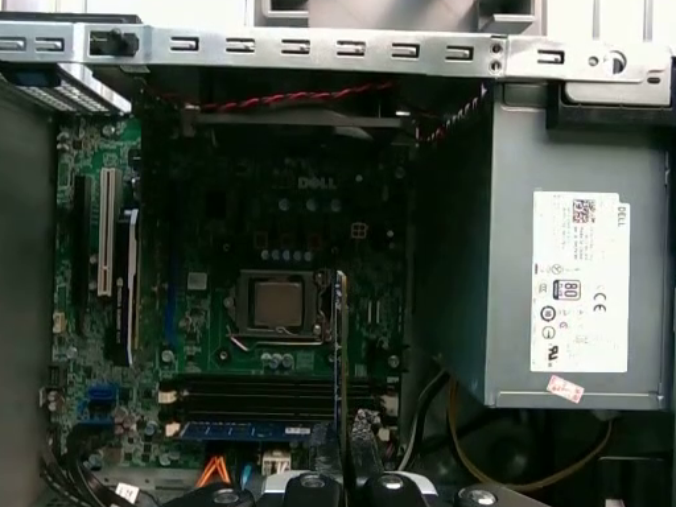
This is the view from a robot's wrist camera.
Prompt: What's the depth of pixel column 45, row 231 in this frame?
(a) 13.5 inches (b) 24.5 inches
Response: (a)

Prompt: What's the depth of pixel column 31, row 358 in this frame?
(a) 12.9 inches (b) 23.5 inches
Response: (a)

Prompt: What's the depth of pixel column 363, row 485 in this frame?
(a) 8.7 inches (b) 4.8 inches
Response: (b)

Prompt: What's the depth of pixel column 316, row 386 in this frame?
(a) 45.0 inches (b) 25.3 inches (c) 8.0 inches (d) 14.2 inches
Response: (d)

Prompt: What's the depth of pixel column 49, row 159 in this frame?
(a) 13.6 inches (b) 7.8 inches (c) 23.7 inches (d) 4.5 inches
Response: (a)

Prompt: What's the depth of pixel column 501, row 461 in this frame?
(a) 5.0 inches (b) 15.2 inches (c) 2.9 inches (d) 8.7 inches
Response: (b)

